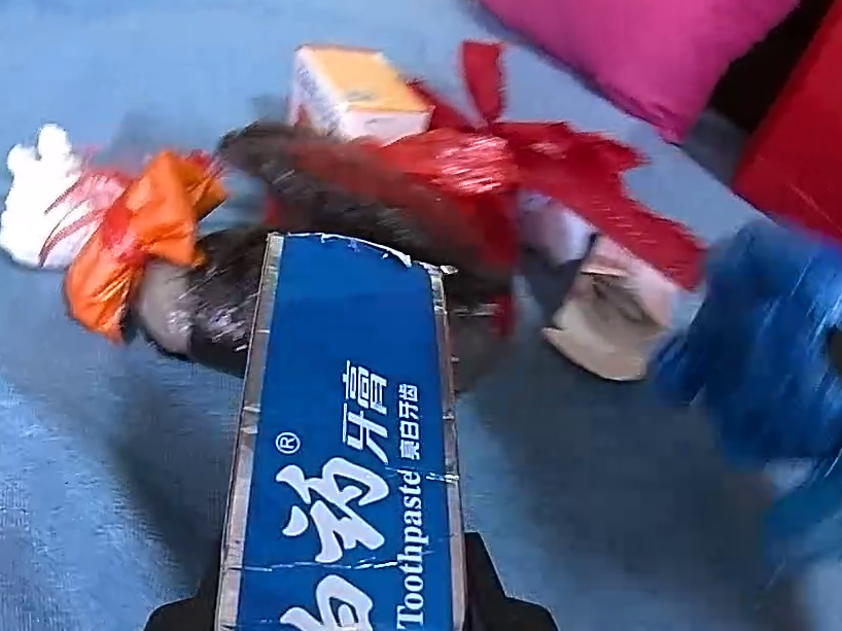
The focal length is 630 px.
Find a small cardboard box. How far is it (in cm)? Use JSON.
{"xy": [341, 591], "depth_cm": 9.5}
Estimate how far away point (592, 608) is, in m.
0.182
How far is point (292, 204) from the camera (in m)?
0.204
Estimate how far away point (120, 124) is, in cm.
31.1
